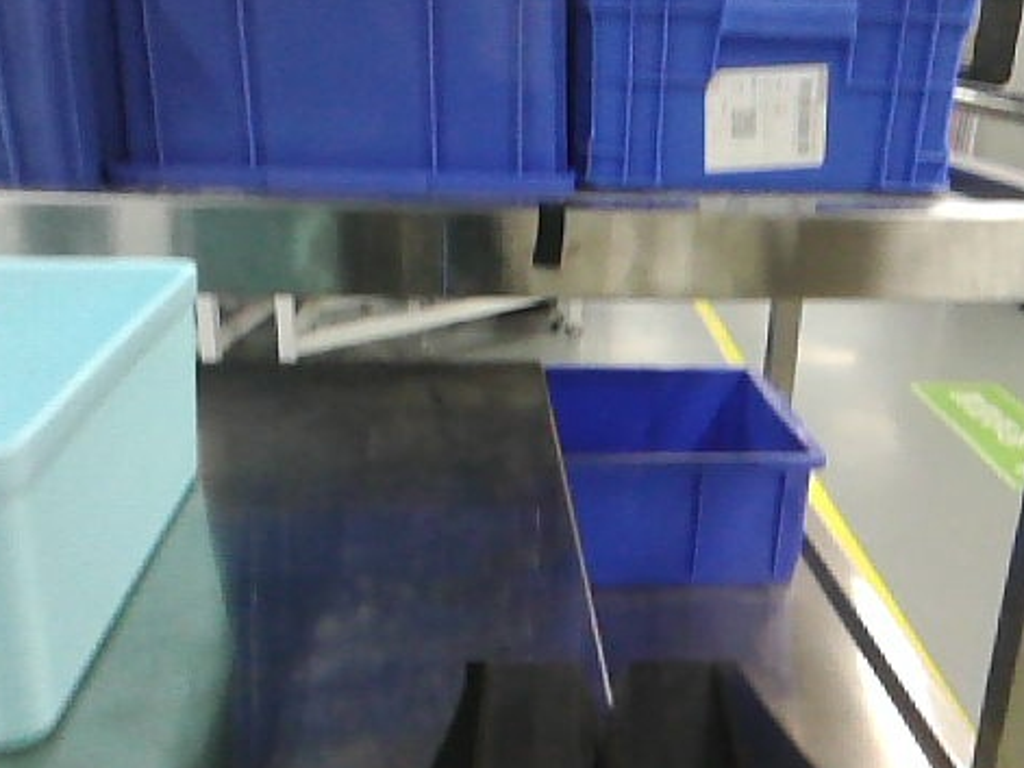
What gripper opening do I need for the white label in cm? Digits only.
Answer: 9.2
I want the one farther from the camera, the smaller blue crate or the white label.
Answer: smaller blue crate
